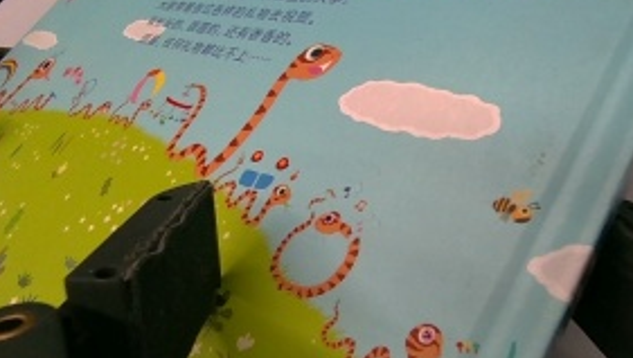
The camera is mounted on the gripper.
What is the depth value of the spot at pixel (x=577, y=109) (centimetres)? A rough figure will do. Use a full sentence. The estimated depth of the spot at pixel (x=577, y=109) from the camera is 8 centimetres.
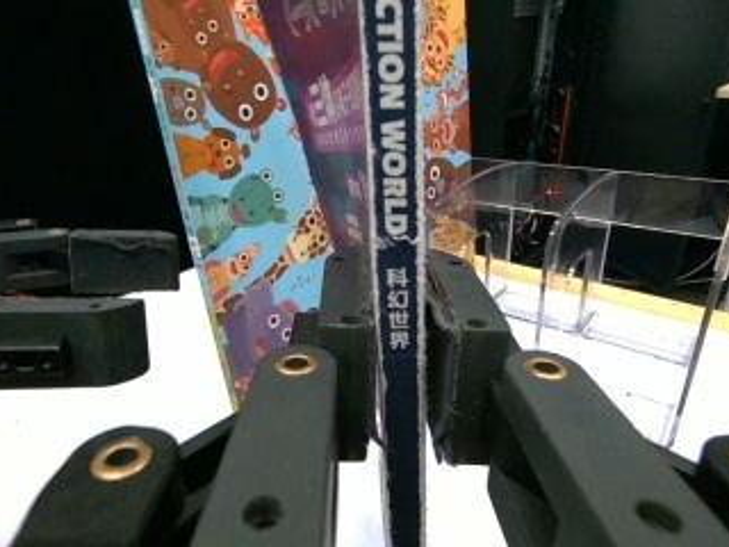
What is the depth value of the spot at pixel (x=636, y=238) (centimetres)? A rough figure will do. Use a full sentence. The estimated depth of the spot at pixel (x=636, y=238) from the camera is 158 centimetres.
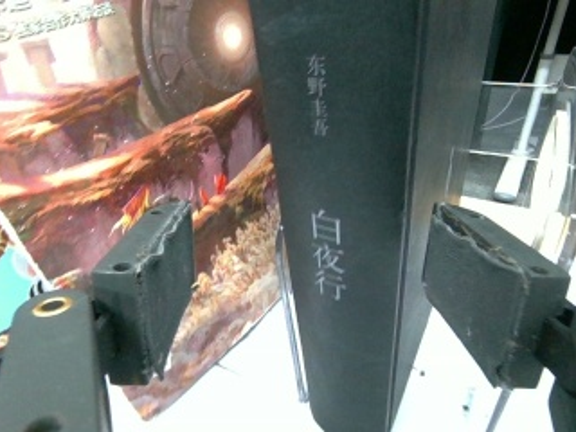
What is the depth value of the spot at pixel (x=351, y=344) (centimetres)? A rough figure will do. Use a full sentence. The estimated depth of the spot at pixel (x=351, y=344) from the camera is 14 centimetres.
